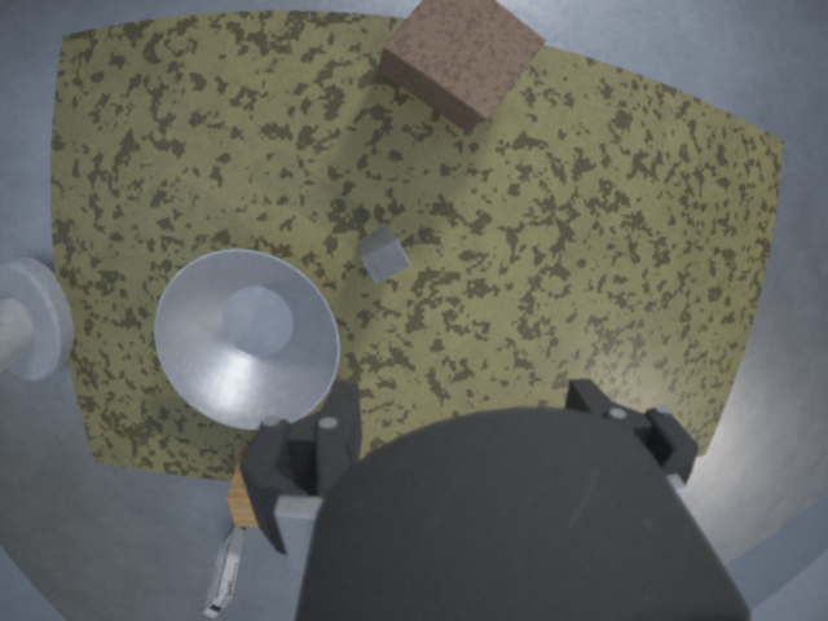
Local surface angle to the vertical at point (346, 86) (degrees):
90
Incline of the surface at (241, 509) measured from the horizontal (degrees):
0
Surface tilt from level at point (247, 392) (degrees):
52
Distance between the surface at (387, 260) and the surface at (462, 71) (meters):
0.099
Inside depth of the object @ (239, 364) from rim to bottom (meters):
0.040
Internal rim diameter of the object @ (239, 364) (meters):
0.104
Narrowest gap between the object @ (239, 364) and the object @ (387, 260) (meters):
0.027
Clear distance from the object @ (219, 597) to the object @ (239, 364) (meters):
0.132
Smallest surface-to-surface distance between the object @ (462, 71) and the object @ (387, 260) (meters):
0.072
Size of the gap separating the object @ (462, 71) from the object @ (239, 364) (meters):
0.113
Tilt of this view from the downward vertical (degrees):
20
